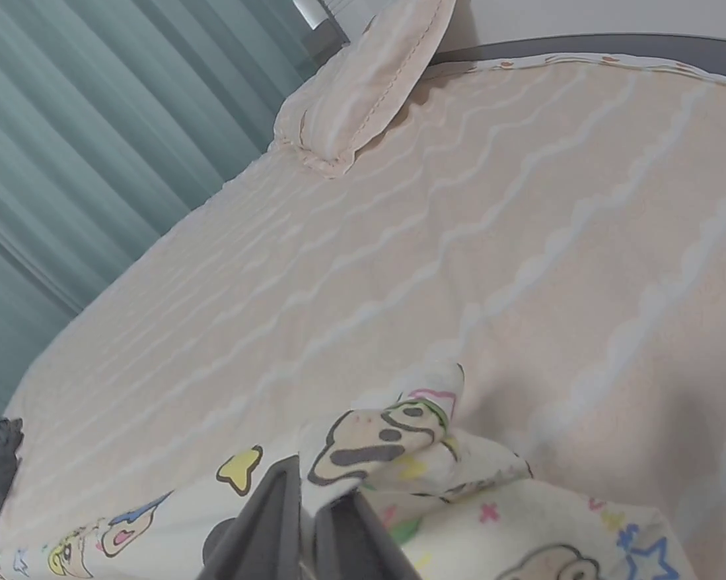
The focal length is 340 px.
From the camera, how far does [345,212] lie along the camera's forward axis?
0.417 m

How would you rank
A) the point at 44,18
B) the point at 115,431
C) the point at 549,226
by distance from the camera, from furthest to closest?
the point at 44,18 > the point at 115,431 > the point at 549,226

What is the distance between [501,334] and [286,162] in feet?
2.365

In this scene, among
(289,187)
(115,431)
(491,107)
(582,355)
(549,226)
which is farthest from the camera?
(289,187)

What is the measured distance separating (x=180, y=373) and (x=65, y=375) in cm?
62.7

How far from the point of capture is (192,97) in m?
1.175

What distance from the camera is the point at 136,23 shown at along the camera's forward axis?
93.7 cm

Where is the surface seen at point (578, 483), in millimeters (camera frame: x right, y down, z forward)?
(97, 82, 128)

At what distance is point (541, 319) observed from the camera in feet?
0.631

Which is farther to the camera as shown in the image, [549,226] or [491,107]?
[491,107]

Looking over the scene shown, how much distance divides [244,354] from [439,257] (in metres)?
0.205

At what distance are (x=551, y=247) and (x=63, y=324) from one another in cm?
205.7

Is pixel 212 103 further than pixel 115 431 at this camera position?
Yes

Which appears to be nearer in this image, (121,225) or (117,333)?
(117,333)

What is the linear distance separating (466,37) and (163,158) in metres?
1.245

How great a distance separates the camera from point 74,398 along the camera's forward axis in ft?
1.651

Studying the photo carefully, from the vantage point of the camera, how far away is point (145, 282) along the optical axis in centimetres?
79.5

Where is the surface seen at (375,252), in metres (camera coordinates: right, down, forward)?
(0.012, -0.035, 0.326)

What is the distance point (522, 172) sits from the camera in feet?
0.946

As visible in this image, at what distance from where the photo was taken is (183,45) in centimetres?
106.5

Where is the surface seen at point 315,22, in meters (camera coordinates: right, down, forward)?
(-0.150, -1.085, 1.162)

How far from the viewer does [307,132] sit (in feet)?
2.078

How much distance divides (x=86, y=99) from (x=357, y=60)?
1.241m
